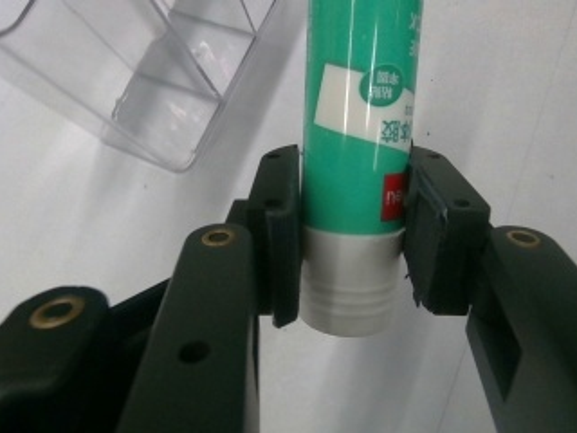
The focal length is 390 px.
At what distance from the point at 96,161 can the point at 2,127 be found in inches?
2.71

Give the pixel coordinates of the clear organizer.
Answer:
(148, 82)

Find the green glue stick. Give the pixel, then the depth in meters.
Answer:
(361, 116), 0.087 meters

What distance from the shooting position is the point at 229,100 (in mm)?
208

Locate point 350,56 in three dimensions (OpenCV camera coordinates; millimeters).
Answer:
(14, -35, 85)

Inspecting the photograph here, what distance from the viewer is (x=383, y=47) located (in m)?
0.084

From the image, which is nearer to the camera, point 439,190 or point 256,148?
point 439,190

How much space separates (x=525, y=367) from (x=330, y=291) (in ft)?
0.156

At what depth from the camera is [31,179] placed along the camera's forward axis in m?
0.225

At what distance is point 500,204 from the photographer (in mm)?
165

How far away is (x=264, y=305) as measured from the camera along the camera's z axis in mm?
87

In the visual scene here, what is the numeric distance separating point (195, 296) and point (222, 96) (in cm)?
16.5

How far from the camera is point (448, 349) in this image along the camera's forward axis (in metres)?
0.155

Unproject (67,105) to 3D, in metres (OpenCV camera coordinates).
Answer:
(-0.123, -0.062, 0.230)

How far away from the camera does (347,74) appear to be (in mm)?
86

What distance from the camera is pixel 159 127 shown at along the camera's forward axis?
213mm

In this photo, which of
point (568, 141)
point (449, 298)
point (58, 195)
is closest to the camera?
point (449, 298)

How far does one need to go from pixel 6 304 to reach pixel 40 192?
0.059 metres

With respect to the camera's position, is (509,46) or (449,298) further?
(509,46)
